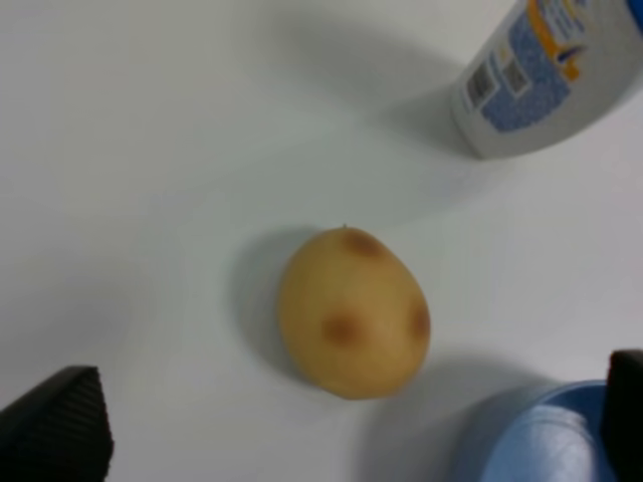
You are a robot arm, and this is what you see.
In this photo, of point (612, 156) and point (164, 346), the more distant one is point (612, 156).
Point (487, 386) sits 0.30 m from the camera.
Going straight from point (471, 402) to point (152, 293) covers 0.16 m.
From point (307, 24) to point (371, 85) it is 0.05 m.
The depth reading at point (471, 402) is 0.29 m.
